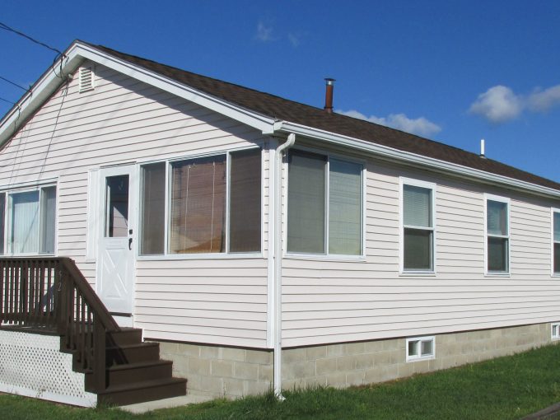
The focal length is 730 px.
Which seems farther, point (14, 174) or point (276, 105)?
point (14, 174)

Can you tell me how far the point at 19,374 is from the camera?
9.88 m

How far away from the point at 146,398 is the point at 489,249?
23.0 feet

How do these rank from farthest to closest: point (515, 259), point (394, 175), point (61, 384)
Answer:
point (515, 259) > point (394, 175) > point (61, 384)

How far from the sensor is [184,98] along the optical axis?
9.77m

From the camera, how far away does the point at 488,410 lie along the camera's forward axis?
8.38m

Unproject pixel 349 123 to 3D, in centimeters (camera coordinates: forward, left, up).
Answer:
(1244, -118, 147)

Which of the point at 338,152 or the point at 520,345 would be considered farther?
the point at 520,345

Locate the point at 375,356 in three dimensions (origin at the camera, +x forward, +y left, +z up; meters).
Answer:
(10.27, -1.33, -2.05)

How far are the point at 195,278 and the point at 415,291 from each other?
3.55m

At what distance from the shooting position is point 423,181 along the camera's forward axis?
37.5 ft

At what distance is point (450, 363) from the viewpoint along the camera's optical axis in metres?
11.9

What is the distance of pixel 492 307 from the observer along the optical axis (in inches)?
517

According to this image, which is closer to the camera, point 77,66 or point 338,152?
point 338,152

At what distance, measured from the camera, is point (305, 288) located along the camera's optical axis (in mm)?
9117

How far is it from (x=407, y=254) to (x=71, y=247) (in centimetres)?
513

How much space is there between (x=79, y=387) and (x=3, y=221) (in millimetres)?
4961

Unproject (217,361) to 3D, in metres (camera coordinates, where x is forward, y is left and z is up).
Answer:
(9.16, 0.79, -1.89)

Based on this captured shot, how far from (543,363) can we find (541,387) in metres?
2.45

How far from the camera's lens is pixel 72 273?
915cm

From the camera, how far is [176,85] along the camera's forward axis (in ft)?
31.9

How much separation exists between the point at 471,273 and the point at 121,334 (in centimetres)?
609

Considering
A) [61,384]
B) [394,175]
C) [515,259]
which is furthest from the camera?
[515,259]
